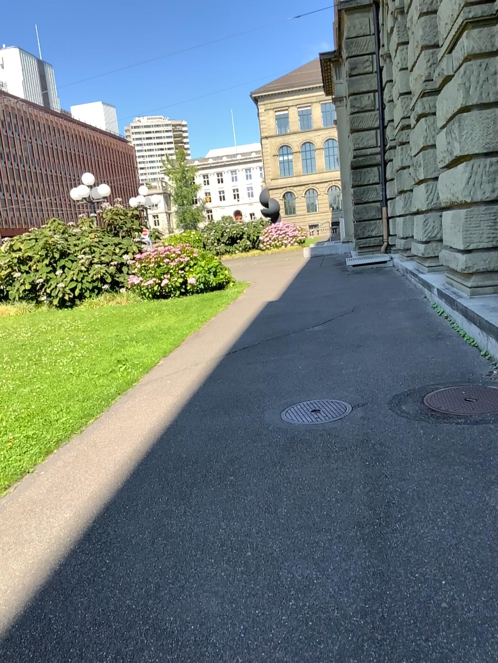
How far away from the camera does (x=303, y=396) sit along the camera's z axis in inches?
191

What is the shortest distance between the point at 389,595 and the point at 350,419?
6.68 ft

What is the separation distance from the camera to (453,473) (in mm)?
3082

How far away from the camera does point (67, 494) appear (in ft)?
11.2

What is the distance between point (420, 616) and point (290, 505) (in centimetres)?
104

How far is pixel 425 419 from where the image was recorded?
3.93m

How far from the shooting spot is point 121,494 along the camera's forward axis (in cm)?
331

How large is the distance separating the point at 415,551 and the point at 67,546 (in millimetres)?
1709

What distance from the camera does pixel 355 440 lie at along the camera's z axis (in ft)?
12.3

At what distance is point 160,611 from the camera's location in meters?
2.26

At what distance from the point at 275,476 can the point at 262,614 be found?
121 centimetres

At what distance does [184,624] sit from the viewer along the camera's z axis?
217 cm

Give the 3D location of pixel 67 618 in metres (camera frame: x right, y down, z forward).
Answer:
(-0.75, 1.22, 2.28)

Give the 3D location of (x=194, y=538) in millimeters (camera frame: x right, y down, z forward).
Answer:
(-266, 1072, 2754)

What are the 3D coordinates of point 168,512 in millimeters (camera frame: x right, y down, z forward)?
(-436, 1039, 3037)

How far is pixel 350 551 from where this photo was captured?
248 centimetres
